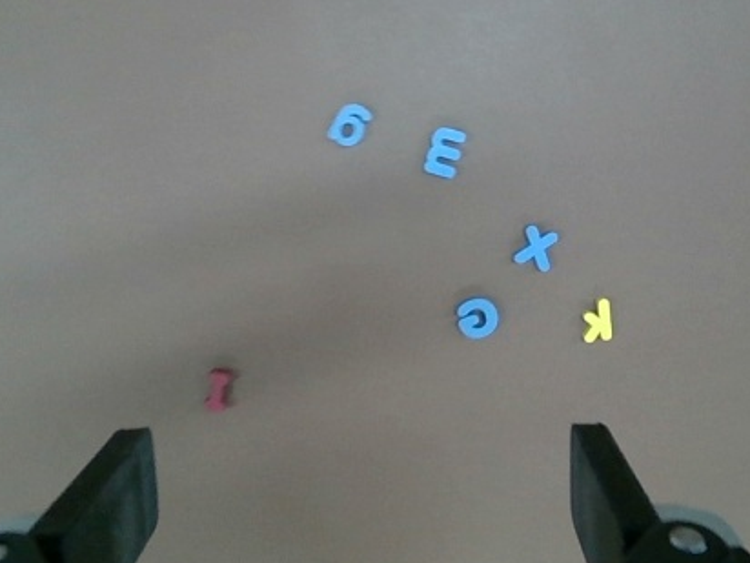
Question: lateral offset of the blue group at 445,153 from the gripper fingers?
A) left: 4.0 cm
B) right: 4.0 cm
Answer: B)

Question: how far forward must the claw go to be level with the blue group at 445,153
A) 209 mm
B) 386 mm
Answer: B)

